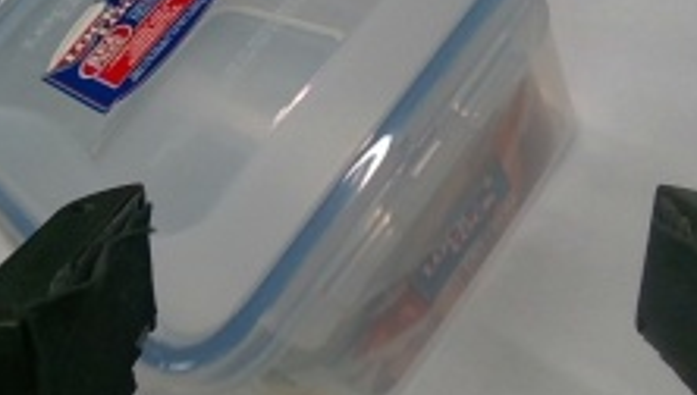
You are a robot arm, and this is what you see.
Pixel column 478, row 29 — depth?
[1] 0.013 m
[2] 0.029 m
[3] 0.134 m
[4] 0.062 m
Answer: 3
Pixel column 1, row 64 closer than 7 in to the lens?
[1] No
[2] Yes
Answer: 1
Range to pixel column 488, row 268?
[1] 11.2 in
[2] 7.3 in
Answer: 2
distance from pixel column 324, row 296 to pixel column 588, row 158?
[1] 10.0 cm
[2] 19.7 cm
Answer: 1
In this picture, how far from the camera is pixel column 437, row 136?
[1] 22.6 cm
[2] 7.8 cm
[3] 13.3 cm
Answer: 3
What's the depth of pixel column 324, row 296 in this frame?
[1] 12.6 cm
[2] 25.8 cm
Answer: 1
